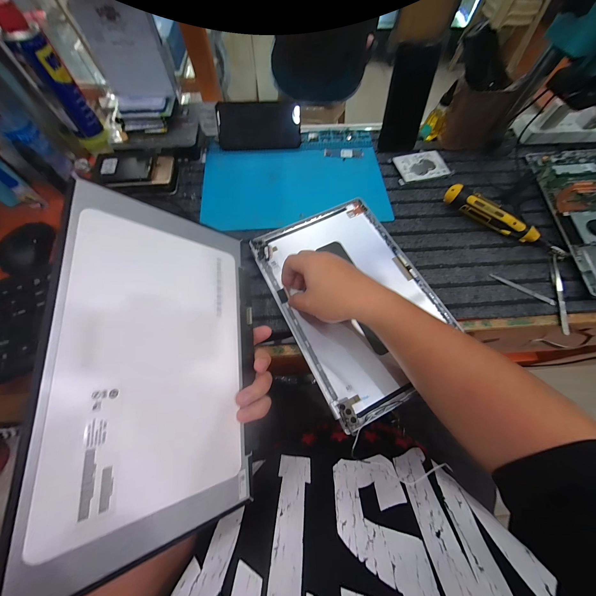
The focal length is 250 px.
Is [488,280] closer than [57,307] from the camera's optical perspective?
No

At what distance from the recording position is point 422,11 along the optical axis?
1680 mm

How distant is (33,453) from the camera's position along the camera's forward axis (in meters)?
0.163

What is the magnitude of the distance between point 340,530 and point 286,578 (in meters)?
0.065

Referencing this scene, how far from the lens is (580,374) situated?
1.318 metres

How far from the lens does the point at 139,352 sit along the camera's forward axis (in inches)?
8.86

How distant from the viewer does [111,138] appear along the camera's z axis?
0.450 m

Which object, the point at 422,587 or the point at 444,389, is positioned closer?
the point at 422,587

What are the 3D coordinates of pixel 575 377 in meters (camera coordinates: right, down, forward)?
(1.478, 0.423, 1.348)

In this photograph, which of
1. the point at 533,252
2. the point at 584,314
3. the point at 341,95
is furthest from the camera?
the point at 341,95

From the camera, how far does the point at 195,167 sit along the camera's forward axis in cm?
49.7

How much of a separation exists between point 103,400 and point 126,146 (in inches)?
18.04

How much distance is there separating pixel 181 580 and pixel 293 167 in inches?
23.21

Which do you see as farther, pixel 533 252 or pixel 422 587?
pixel 533 252

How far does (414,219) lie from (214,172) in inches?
15.07

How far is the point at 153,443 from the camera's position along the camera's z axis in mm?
219

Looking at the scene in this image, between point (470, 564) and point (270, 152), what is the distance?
2.070ft

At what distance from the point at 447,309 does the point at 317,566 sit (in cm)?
34.2

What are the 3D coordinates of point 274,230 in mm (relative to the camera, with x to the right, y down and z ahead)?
(-41, -117, 440)

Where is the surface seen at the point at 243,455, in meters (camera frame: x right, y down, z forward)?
(-0.060, 0.172, 0.276)

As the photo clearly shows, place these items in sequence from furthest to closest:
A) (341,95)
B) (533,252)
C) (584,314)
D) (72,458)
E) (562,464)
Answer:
(341,95) → (533,252) → (584,314) → (562,464) → (72,458)

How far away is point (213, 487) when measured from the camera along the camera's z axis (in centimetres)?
24.5

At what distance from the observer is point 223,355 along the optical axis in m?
0.291
